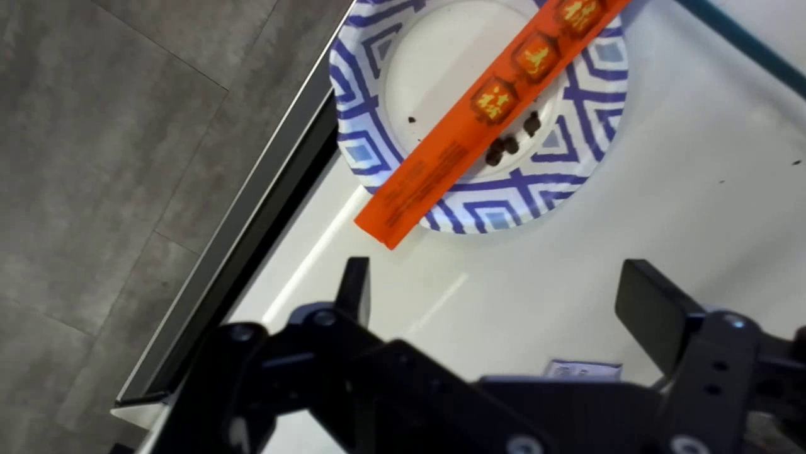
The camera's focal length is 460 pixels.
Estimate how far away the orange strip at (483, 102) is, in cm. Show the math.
Actual size: about 2.7 cm
Edge pixels: (469, 88), (507, 125)
Size in the image = sqrt((507 - 469)^2 + (125 - 88)^2) = 53 px
Distance from the camera = focal length * actual size / size in the image = 460 * 2.7 / 53 = 23.4 cm
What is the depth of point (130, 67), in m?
1.08
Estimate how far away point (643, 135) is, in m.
0.28
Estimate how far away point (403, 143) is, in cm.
27.6
